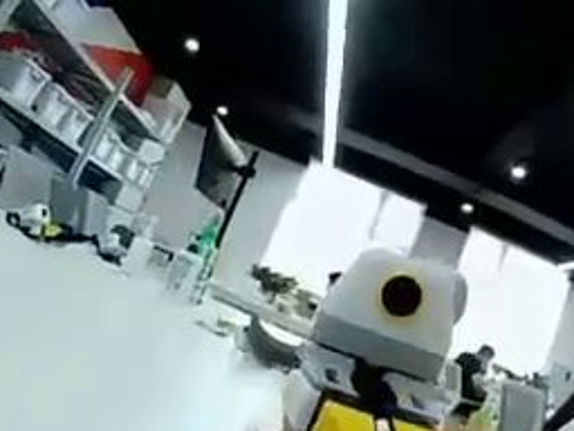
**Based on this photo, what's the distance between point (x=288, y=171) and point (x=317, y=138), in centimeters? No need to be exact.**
62cm

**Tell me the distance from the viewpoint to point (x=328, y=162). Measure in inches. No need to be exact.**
223in

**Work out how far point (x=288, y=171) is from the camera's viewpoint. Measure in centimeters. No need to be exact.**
579cm

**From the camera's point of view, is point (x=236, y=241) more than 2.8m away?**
yes

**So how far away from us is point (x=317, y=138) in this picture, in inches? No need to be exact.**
213in

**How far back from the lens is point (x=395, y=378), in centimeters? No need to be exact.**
24cm

